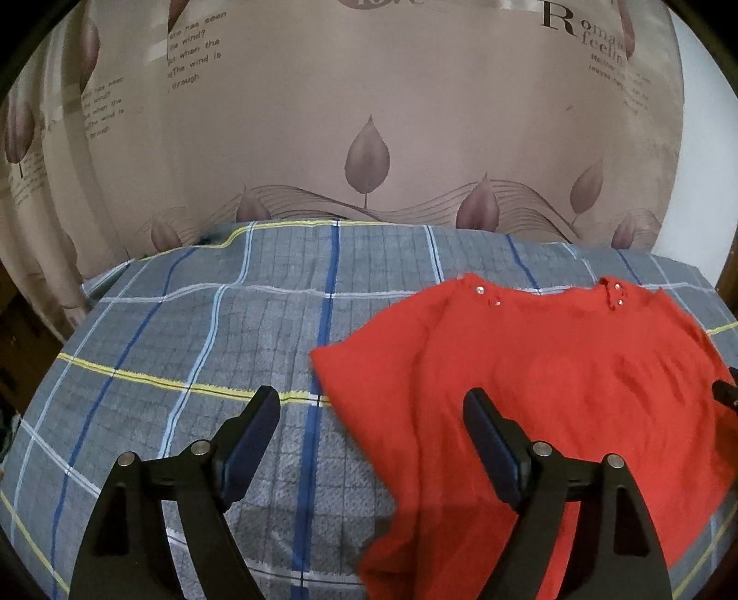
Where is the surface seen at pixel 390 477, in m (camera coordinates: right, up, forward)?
(0.010, -0.076, 0.116)

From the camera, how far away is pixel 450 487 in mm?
106

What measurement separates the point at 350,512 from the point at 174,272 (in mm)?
327

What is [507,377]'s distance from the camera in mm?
165

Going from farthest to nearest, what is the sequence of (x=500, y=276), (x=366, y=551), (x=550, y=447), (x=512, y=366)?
1. (x=500, y=276)
2. (x=512, y=366)
3. (x=366, y=551)
4. (x=550, y=447)

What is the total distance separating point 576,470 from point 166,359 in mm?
274

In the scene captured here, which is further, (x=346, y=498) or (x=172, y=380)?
(x=172, y=380)

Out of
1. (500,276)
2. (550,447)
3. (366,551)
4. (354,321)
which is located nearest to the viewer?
(550,447)

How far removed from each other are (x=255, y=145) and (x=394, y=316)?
251mm

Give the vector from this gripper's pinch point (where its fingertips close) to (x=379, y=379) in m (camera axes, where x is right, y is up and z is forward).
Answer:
(0.006, -0.004, 0.030)

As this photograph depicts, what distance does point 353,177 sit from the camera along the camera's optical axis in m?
0.307

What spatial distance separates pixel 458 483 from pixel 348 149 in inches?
12.64

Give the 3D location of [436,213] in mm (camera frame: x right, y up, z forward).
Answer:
(83, 124, 334)

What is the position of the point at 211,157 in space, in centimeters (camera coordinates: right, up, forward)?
(-19.1, 18.6, 26.6)

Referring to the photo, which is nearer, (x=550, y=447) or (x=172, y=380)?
(x=550, y=447)

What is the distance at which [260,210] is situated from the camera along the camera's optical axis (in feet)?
1.069

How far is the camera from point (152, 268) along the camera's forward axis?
0.312m

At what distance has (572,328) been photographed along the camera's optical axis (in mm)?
201

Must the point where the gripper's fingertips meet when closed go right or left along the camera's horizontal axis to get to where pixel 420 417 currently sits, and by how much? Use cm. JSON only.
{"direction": "right", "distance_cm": 2.6}

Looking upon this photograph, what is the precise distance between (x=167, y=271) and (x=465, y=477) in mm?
378

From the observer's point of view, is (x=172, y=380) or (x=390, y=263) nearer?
(x=172, y=380)

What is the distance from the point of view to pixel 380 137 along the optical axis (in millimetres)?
273

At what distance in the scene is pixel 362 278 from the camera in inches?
10.71

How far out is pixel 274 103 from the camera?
233mm

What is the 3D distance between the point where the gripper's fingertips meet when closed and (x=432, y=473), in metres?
0.051

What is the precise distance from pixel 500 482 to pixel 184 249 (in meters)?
0.425

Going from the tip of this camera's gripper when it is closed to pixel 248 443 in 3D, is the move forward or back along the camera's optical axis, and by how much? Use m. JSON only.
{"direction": "back", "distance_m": 0.053}
